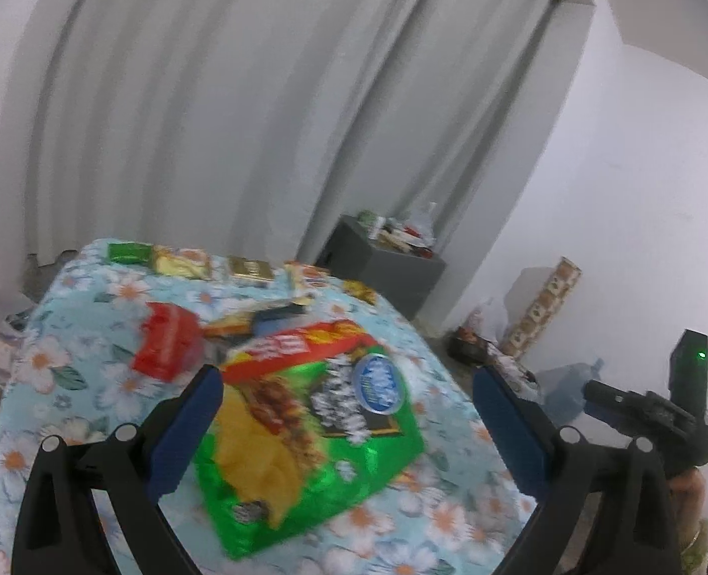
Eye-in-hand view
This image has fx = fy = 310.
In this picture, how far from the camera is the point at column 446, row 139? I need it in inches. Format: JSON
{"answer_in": 58.8}
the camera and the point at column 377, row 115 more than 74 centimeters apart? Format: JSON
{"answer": true}
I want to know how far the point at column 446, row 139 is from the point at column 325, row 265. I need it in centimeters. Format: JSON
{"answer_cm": 94.7}
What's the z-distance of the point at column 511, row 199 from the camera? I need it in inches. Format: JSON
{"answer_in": 58.0}
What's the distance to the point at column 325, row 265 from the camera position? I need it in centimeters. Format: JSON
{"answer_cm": 148.0}
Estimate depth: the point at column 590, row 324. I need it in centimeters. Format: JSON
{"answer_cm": 148.7}
